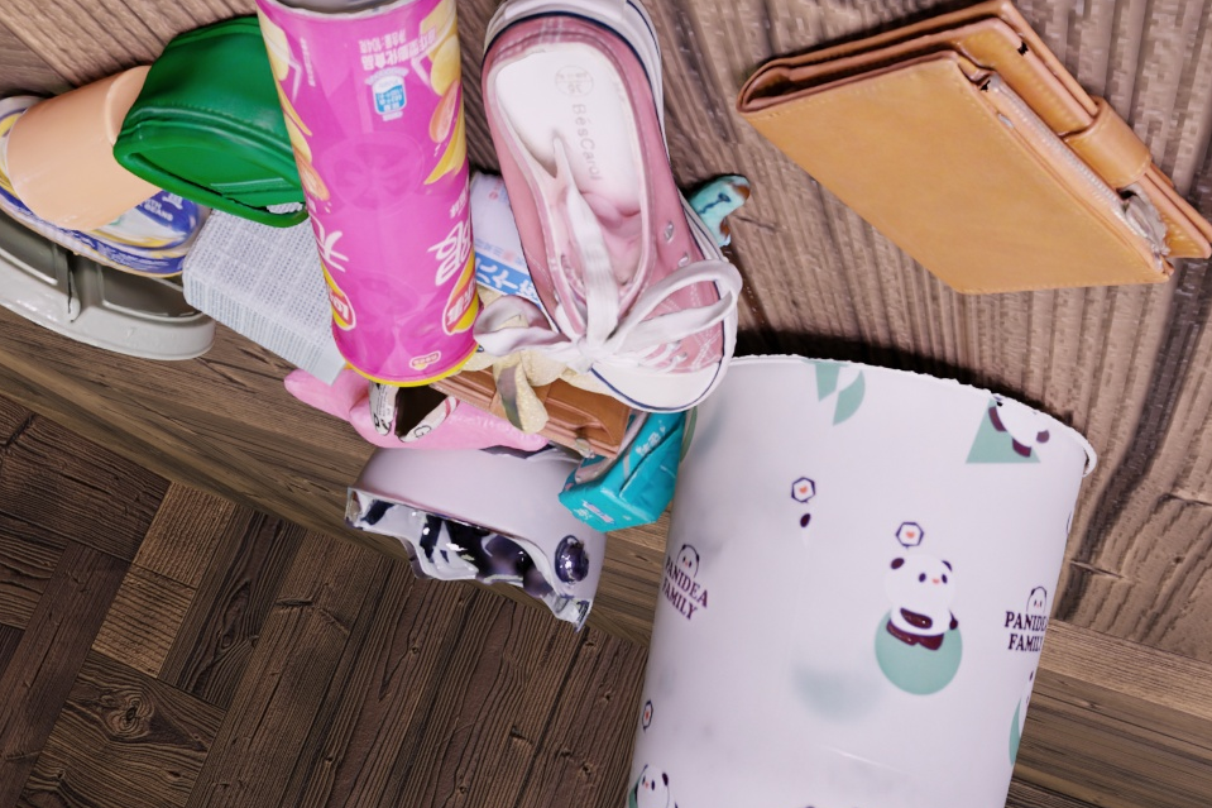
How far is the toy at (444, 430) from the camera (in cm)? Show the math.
Edges: (284, 378), (543, 448)
Real span ~ 20.7 cm
Apparent span = sqrt((543 - 284)**2 + (448 - 378)**2) = 268 px
Focal length ~ 1160 px
Distance = focal length * real span / apparent span = 1160 * 20.7 / 268 = 89.6 cm
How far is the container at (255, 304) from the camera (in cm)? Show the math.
Edges: (183, 268), (345, 362)
Real span ~ 11.6 cm
Apparent span = sqrt((345 - 183)**2 + (362 - 268)**2) = 187 px
Distance = focal length * real span / apparent span = 1160 * 11.6 / 187 = 72.0 cm
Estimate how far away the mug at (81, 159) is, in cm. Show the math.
Edges: (90, 82), (90, 231)
Real span ~ 8.2 cm
Apparent span = 231 - 82 = 149 px
Distance = focal length * real span / apparent span = 1160 * 8.2 / 149 = 63.8 cm
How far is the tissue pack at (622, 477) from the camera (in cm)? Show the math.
Edges: (567, 509), (687, 413)
Real span ~ 10.8 cm
Apparent span = sqrt((687 - 567)**2 + (509 - 413)**2) = 154 px
Distance = focal length * real span / apparent span = 1160 * 10.8 / 154 = 81.4 cm
